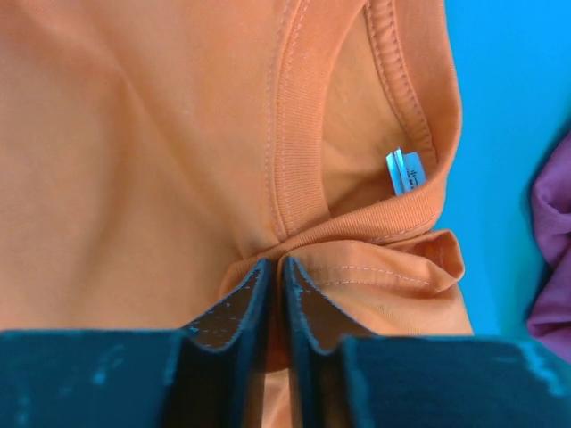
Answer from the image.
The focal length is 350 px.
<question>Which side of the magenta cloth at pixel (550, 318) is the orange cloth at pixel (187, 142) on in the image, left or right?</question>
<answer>left</answer>
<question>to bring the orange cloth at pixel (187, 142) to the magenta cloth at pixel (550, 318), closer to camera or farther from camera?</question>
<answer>farther</answer>
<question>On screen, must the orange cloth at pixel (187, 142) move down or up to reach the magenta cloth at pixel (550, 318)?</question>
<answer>down</answer>
